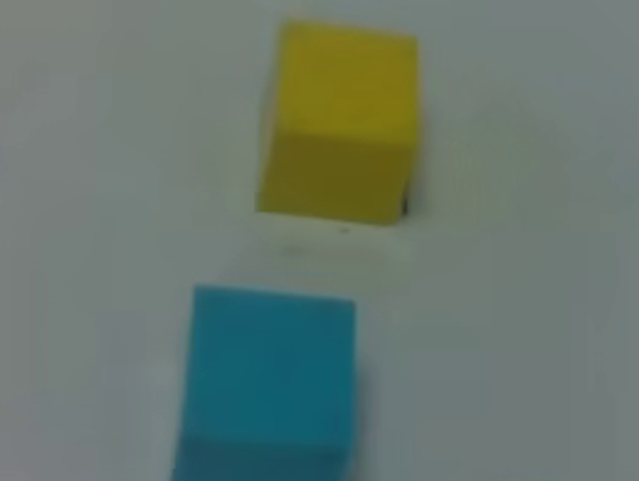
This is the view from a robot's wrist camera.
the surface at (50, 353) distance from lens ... 398 millimetres
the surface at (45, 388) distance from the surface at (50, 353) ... 10 millimetres
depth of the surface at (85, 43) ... 459 millimetres
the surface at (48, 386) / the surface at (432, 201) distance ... 127 millimetres
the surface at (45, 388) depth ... 391 millimetres
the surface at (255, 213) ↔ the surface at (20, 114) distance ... 73 millimetres
